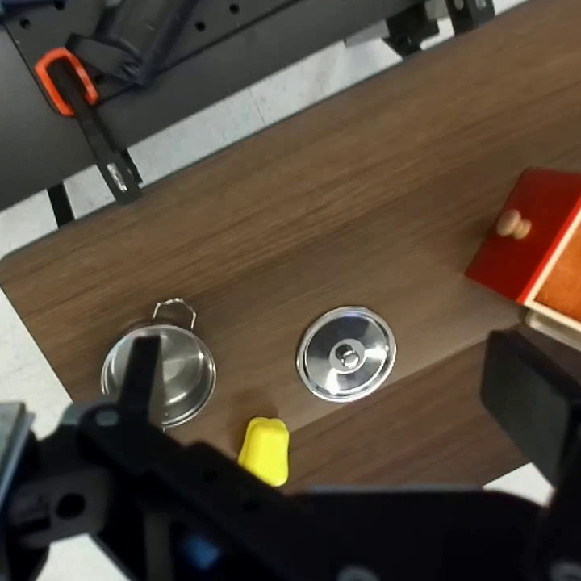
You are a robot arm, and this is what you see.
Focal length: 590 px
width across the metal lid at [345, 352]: 10.1 centimeters
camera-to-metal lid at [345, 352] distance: 59.1 centimeters
